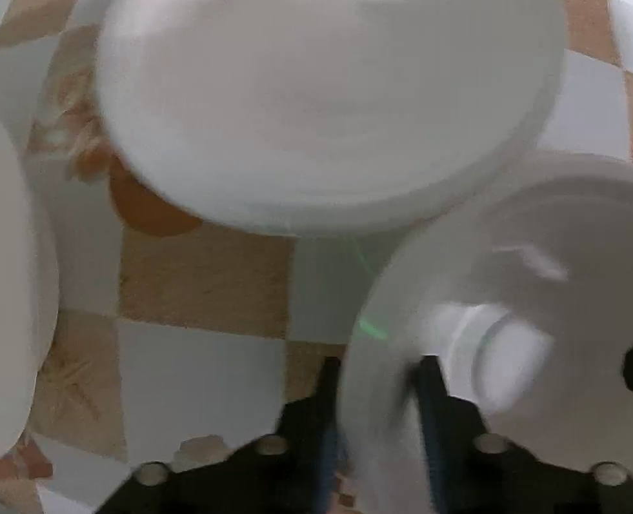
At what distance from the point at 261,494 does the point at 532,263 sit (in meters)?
0.11

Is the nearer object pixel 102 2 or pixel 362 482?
pixel 362 482

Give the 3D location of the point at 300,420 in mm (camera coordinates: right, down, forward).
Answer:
(-5, 40, 93)

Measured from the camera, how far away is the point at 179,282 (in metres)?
0.14

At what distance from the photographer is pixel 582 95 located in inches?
5.15

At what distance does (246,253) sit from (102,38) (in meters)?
0.12

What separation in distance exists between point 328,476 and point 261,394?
6.1cm

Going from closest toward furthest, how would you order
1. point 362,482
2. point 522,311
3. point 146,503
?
point 146,503 → point 362,482 → point 522,311

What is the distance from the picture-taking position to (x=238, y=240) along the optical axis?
13.9 cm

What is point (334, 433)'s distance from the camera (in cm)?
9.5

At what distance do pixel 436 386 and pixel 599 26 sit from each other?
0.18m

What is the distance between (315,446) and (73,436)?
0.13 metres

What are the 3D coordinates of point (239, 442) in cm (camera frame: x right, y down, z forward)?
(-3.1, 6.9, 13.7)

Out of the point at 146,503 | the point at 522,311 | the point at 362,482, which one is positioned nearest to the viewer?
the point at 146,503

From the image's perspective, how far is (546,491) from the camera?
0.06 metres

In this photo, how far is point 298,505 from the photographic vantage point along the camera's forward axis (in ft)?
0.22

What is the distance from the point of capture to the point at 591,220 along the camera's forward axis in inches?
4.07

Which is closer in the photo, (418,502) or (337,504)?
(418,502)

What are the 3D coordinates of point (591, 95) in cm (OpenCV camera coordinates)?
(11.4, -7.1, 13.0)

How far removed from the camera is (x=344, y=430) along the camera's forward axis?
3.94 inches

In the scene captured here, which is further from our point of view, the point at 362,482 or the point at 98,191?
the point at 98,191

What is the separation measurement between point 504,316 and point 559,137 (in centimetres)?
7.6

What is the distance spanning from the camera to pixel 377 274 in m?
0.14
